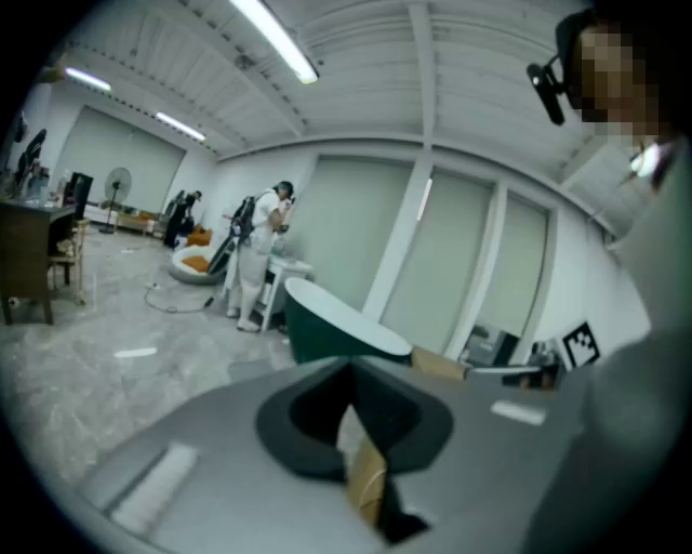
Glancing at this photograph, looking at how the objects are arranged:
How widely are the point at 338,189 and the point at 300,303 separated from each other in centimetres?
168.2

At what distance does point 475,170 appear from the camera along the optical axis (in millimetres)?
1353

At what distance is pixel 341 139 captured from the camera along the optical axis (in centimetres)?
201.6

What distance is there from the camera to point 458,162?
1.428 meters

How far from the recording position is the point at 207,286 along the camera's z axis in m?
1.957

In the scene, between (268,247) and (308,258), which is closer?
(268,247)

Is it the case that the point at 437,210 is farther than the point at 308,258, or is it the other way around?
the point at 308,258

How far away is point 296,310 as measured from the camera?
3.977 feet

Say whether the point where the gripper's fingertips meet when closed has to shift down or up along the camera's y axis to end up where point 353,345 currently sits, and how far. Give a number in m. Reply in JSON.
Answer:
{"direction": "down", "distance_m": 0.440}

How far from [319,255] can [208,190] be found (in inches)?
165.24

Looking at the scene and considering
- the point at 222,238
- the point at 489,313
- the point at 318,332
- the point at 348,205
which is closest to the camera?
the point at 318,332

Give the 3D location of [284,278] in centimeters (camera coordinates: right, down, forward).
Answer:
(-66.7, 1.6, 168.0)

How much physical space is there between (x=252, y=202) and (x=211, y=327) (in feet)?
4.125

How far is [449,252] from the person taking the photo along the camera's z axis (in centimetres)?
150.4

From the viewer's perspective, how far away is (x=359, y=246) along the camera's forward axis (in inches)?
75.32

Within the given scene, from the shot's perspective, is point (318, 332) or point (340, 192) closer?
point (318, 332)

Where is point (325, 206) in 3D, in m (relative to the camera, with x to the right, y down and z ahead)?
(-0.293, -0.986, 2.138)

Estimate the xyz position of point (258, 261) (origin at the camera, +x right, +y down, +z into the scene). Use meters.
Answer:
(-0.842, -0.152, 1.441)

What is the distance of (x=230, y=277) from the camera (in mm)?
1901

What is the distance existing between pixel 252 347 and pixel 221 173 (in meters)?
4.731

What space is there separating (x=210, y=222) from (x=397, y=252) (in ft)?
14.103

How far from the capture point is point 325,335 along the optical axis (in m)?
1.156

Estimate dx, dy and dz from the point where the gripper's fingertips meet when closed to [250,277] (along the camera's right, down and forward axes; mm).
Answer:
(-940, -50, 1323)

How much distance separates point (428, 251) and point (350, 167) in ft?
5.238

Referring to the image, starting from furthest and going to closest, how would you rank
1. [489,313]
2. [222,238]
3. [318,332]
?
[222,238], [489,313], [318,332]

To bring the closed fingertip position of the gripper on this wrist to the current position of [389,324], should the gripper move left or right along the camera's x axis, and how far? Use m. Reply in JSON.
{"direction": "right", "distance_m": 0.443}

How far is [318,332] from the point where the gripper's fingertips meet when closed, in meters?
1.141
